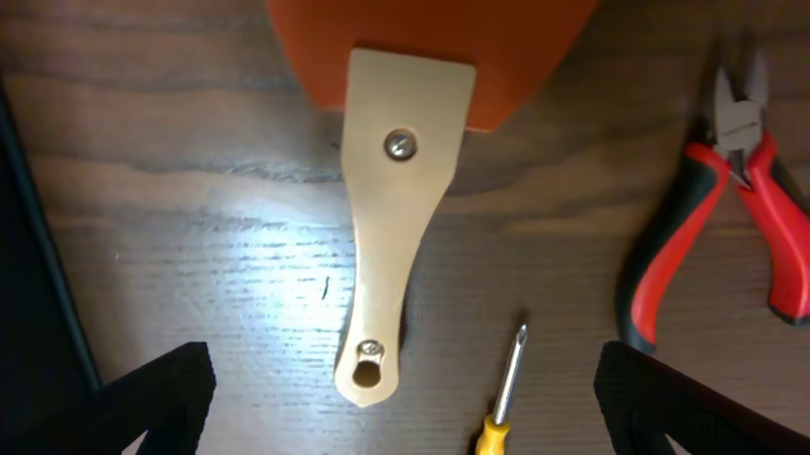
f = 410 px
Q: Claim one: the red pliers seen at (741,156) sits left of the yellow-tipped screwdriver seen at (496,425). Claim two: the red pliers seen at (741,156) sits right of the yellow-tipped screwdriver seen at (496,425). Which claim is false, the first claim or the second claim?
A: the first claim
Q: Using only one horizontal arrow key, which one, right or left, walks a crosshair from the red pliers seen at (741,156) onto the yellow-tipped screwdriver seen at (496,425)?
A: left
